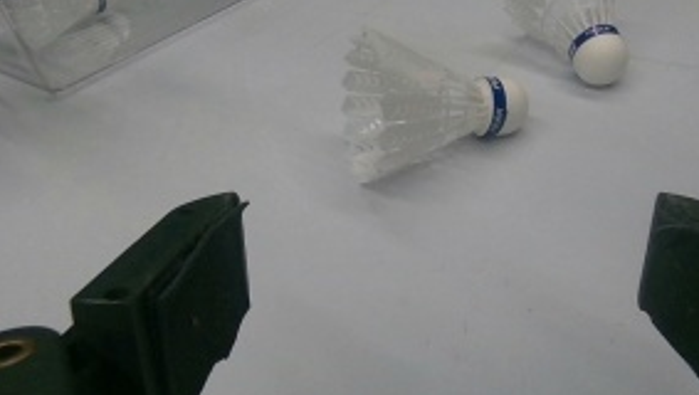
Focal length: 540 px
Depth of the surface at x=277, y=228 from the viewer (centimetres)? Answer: 21.8 centimeters
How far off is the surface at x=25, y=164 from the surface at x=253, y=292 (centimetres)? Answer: 17.1 centimeters
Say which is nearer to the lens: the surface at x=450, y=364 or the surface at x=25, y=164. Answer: the surface at x=450, y=364
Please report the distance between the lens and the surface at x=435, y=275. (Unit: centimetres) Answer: 18.5 centimeters
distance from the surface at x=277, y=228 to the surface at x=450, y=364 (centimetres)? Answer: 9.2 centimeters
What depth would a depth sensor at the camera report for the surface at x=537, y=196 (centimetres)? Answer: 20.7 centimeters
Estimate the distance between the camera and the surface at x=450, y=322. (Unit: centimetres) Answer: 16.9 centimeters
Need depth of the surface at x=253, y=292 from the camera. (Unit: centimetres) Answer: 19.3 centimeters
